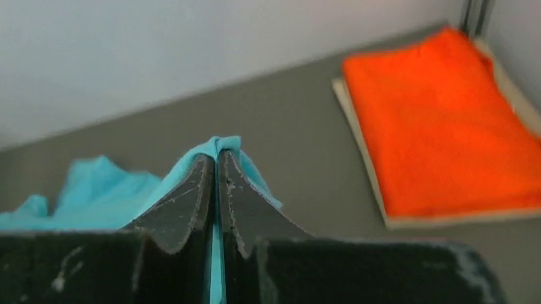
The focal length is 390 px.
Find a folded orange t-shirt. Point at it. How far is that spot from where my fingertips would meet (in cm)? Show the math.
Where the fingertips would meet: pixel (217, 157), depth ≈ 14.9 cm
Folded orange t-shirt: pixel (433, 122), depth ≈ 47.2 cm
Forward = object depth − fingertip depth = 47.2 − 14.9 = 32.3 cm
Right of the fingertips ≈ 25.9 cm
Down from the fingertips ≈ 0.1 cm
Total distance = √(forward² + right² + down²) = √(32.3² + 25.9² + 0.1²) = 41.4 cm
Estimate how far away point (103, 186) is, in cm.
61.8
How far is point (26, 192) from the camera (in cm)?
67.2
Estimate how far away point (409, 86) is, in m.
0.51
